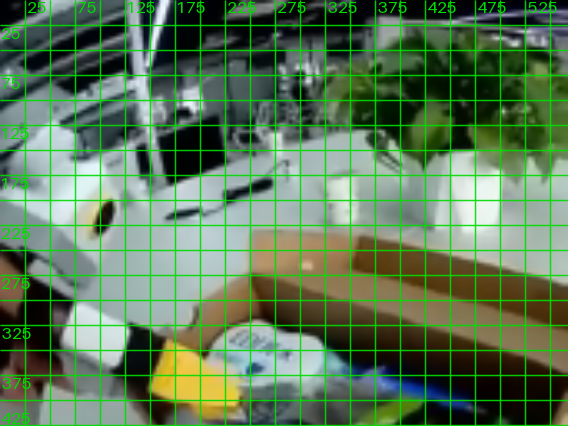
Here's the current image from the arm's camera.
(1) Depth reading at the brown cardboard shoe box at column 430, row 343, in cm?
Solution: roughly 23.4 cm
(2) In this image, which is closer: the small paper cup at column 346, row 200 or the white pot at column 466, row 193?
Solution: the white pot
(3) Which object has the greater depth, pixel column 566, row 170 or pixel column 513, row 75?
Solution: pixel column 566, row 170
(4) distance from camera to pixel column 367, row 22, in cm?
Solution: roughly 643.3 cm
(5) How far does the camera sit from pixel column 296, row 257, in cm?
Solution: roughly 41.8 cm
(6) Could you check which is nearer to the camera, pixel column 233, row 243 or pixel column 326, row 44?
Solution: pixel column 233, row 243
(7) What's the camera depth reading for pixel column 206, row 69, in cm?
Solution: roughly 630.9 cm
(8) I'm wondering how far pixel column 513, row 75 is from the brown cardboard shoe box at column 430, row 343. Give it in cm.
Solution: roughly 36.9 cm
